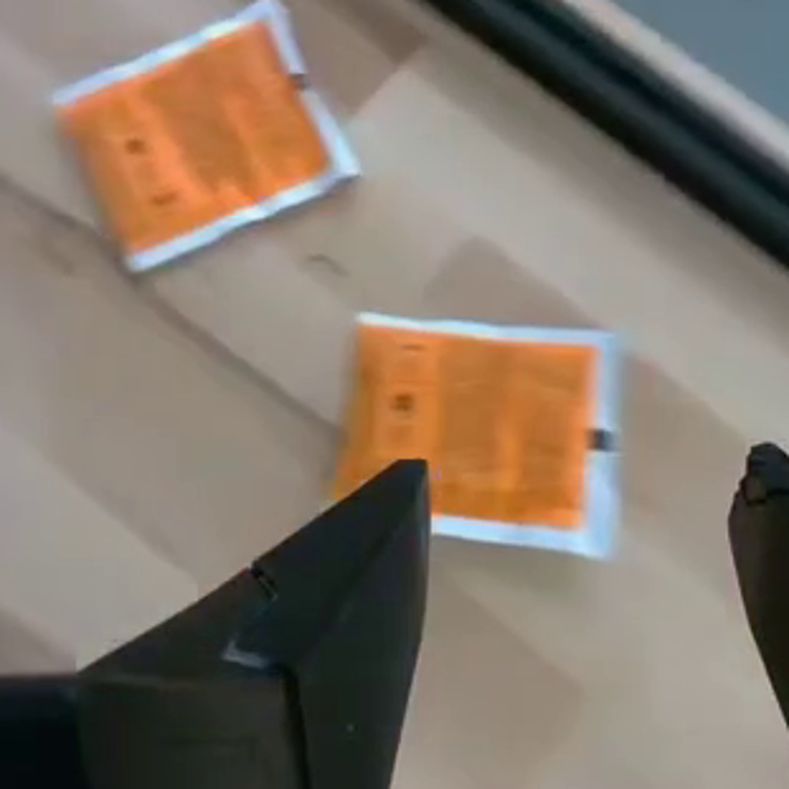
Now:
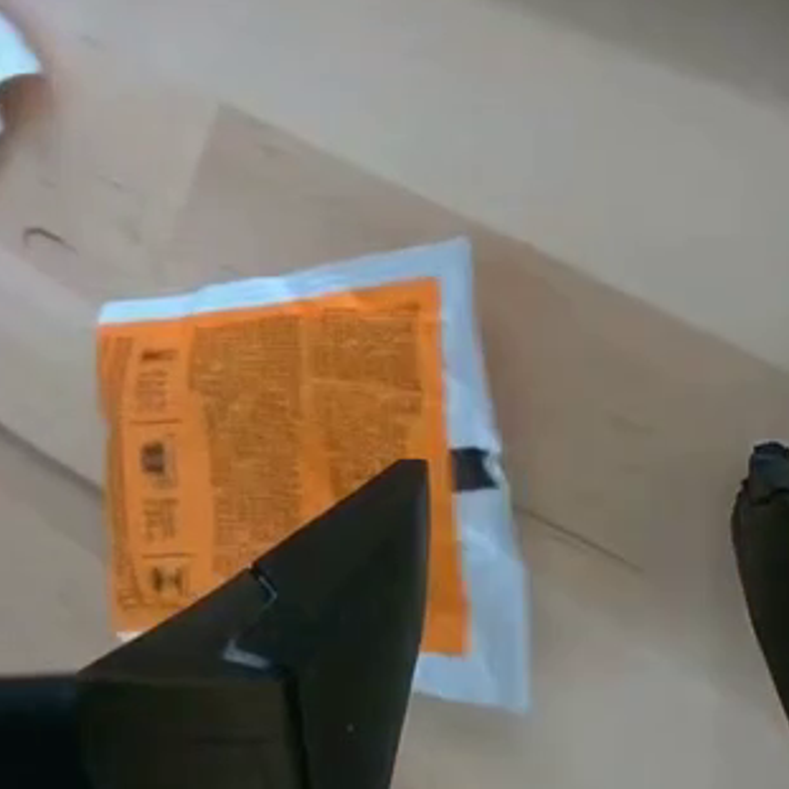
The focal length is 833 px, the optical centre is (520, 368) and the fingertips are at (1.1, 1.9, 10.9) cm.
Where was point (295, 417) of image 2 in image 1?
[500, 396]
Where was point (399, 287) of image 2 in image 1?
[572, 346]
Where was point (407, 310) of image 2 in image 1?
[576, 357]
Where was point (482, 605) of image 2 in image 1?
[592, 507]
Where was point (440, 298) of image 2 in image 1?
[596, 356]
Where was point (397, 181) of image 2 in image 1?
[572, 298]
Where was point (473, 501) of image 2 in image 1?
[597, 455]
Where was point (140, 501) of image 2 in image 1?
[386, 425]
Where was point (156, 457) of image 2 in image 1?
[404, 402]
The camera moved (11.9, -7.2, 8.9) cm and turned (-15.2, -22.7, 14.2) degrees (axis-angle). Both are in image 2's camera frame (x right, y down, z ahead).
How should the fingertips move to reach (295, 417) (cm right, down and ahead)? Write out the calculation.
Same point in image 1: (500, 396)
Lens distortion: small
Corrected for the turn = (500, 396) rotated by (15.2, 22.7, -14.2) degrees = (827, 125)
Disparity in x = 827 - 295 = 532 px
Pixels from centre = 827 - 520 = 307 px
Depth = (focal length × move right - pixels from centre × move ahead) / disparity = (833 × 11.9 - 307 × 8.9) / 532 = (9912.7 - 2732.3) / 532 = 7180.4 / 532 = 13.5 cm
Right of the camera = (x - centre x) × depth / focal length = (295 - 520) × 13.5 / 833 = -3.6 cm
Down from the camera = (y - centre y) × depth / focal length = (417 - 368) × 13.5 / 833 = 0.8 cm
From the fingertips = (right, down, depth) - fingertips = (-3.6, 0.8, 13.5) - (1.1, 1.9, 10.9) = (-4.7, -1.1, 2.6) cm
Between the fingers? no
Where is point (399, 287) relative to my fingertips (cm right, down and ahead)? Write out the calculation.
Same point in image 1: (572, 346)
Lens distortion: small
Corrected for the turn = (572, 346) rotated by (15.2, 22.7, -14.2) degrees = (902, 41)
Disparity in x = 902 - 399 = 503 px
Pixels from centre = 902 - 520 = 382 px
Depth = (focal length × move right - pixels from centre × move ahead) / disparity = (833 × 11.9 - 382 × 8.9) / 503 = (9912.7 - 3399.8) / 503 = 6512.9 / 503 = 12.9 cm
Right of the camera = (x - centre x) × depth / focal length = (399 - 520) × 12.9 / 833 = -1.9 cm
Down from the camera = (y - centre y) × depth / focal length = (287 - 368) × 12.9 / 833 = -1.3 cm
From the fingertips = (right, down, depth) - fingertips = (-1.9, -1.3, 12.9) - (1.1, 1.9, 10.9) = (-3.0, -3.2, 2.0) cm
Between the fingers? no
